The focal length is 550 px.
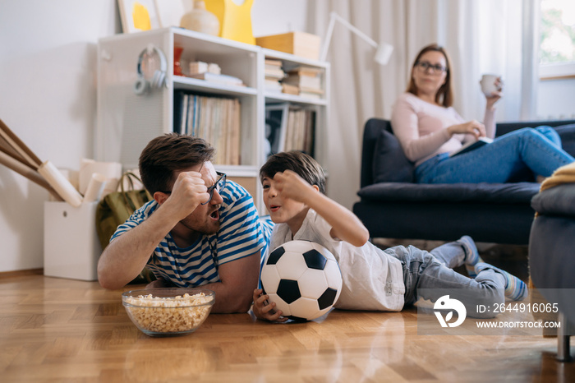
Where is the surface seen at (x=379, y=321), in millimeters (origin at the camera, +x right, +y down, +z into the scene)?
(275, 388, 1640)

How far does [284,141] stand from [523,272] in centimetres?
154

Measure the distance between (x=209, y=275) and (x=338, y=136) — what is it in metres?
2.57

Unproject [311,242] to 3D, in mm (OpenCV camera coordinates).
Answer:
(70, 147, 1581)

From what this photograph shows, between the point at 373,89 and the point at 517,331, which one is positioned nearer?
the point at 517,331

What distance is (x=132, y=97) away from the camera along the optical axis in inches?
110

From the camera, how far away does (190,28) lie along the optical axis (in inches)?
113

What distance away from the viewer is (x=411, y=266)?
180 centimetres

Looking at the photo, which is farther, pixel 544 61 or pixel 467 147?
pixel 544 61

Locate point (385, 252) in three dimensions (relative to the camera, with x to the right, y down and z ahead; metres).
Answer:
(0.33, 0.20, 1.84)

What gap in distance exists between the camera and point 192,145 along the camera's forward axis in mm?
1565

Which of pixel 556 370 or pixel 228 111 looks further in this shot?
pixel 228 111

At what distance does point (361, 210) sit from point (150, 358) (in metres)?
1.82

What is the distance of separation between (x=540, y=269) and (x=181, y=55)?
2.29 metres

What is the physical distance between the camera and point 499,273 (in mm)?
1856

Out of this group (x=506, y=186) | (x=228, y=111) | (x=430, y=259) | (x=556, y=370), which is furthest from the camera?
(x=228, y=111)

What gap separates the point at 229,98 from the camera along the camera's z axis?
123 inches

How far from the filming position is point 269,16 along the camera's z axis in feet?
12.5

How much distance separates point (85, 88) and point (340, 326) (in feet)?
6.63

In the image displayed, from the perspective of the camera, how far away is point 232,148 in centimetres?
304

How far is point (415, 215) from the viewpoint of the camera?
8.89 feet

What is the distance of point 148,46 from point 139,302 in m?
1.59

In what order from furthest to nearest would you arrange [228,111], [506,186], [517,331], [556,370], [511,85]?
[511,85] > [228,111] > [506,186] > [517,331] > [556,370]
